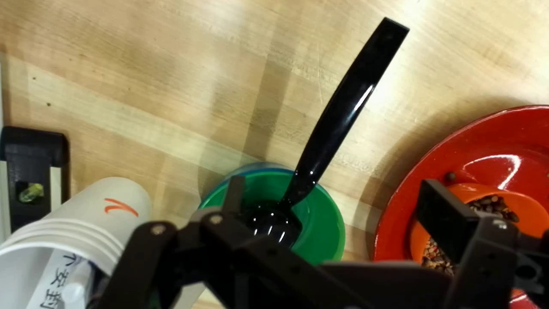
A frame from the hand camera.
closest to cam between the glossy black spoon at x=340, y=112 and the pale wooden tabletop at x=172, y=86?
A) the glossy black spoon
B) the pale wooden tabletop
Answer: A
closest to cam between the spot at pixel x=508, y=252 and the red plate at x=396, y=214?
A) the spot at pixel x=508, y=252
B) the red plate at x=396, y=214
Answer: A
closest to cam between the spot at pixel x=487, y=146 and the spot at pixel x=323, y=170?
A) the spot at pixel x=487, y=146
B) the spot at pixel x=323, y=170
Answer: B
closest to cam between the spot at pixel x=129, y=24 and the spot at pixel x=333, y=186?
A) the spot at pixel x=333, y=186
B) the spot at pixel x=129, y=24
Answer: B
closest to cam between the round green bowl at x=321, y=229 and the spot at pixel x=34, y=265?
A) the spot at pixel x=34, y=265
B) the round green bowl at x=321, y=229
Answer: A
Can you tell how far the spot at pixel x=198, y=85 is from the camera?
A) 25 cm
B) 6 cm
C) 52 cm
D) 12 cm
Answer: A
